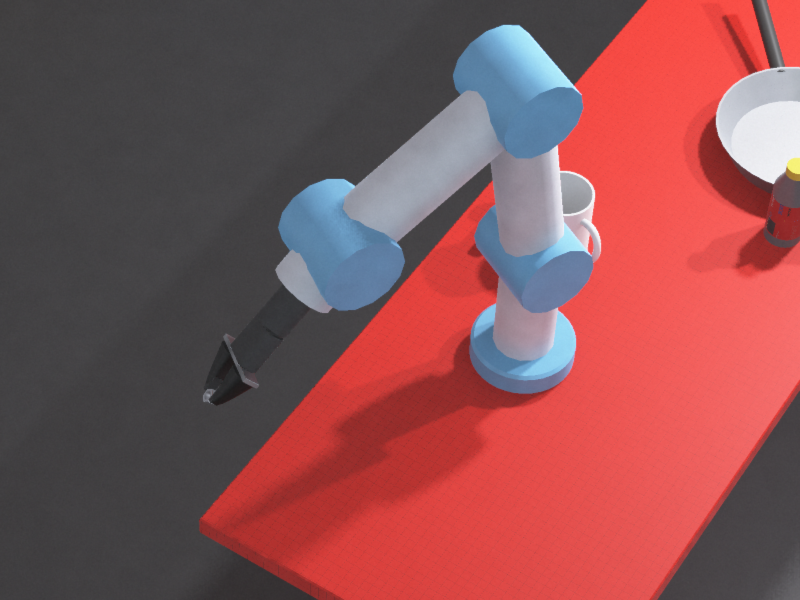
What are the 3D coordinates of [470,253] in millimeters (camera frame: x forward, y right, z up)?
(3066, 94, 62)

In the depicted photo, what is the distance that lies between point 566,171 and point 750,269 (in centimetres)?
28.1

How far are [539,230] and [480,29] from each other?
5.653ft

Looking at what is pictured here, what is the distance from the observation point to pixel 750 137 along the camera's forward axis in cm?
321.9

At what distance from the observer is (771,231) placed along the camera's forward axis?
308.1 centimetres

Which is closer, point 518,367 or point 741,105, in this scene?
point 518,367

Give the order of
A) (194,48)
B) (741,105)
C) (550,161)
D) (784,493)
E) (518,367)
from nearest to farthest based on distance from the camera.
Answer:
1. (550,161)
2. (518,367)
3. (741,105)
4. (784,493)
5. (194,48)

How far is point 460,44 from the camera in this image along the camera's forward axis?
435.2cm

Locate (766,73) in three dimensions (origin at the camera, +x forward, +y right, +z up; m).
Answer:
(3.249, 0.515, 0.318)

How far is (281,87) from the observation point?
4.261m

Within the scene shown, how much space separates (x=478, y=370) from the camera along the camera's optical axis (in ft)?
9.598

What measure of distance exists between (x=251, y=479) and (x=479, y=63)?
0.612 m

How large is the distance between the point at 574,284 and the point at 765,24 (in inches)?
27.17

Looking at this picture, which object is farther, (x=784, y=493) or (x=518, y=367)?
(x=784, y=493)

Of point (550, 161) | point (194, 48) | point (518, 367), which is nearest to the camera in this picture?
point (550, 161)

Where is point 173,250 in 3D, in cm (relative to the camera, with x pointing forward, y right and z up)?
(399.2, -39.1, 8.5)

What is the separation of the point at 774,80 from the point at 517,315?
0.651 metres

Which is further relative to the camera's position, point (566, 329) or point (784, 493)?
point (784, 493)

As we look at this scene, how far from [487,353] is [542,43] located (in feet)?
5.115

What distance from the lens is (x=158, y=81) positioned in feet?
13.976

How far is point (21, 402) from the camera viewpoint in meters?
3.767

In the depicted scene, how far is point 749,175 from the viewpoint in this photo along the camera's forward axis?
3.138 m

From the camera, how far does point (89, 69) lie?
4274 mm
